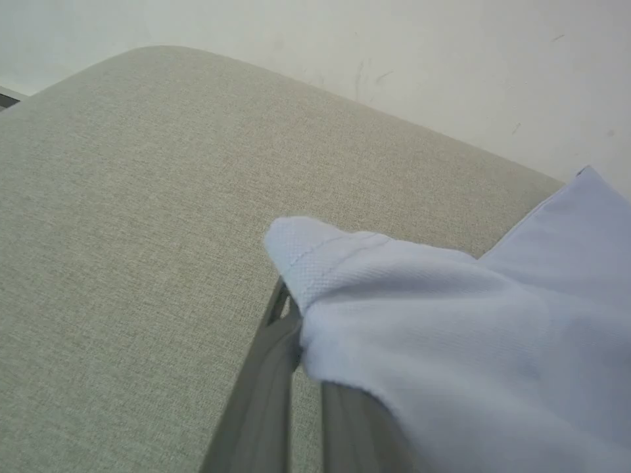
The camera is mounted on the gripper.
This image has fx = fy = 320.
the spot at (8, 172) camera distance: 22 centimeters
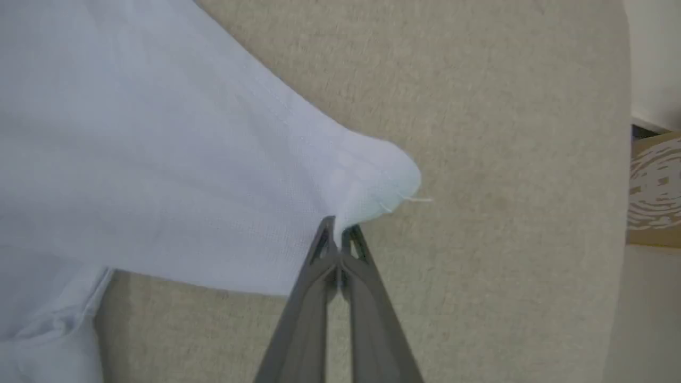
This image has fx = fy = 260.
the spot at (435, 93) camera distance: 17 centimeters
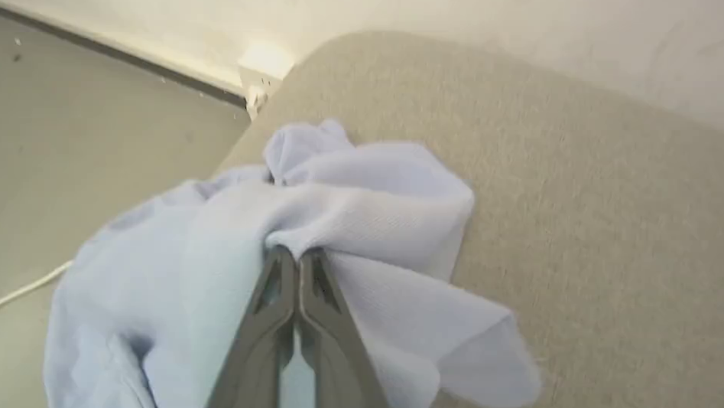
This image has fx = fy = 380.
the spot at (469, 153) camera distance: 29 centimeters
